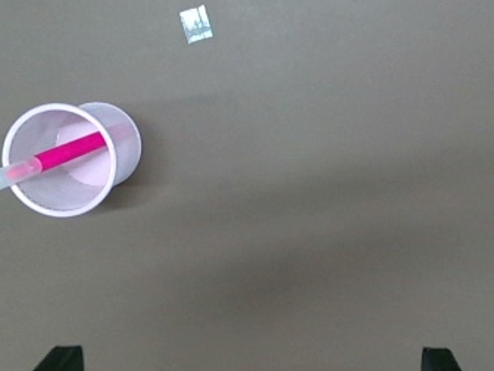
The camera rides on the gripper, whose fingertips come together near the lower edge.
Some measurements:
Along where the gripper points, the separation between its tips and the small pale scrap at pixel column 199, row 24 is 37.5 centimetres.
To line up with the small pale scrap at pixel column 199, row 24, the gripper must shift left.
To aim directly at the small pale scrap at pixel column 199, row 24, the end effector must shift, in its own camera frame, up.
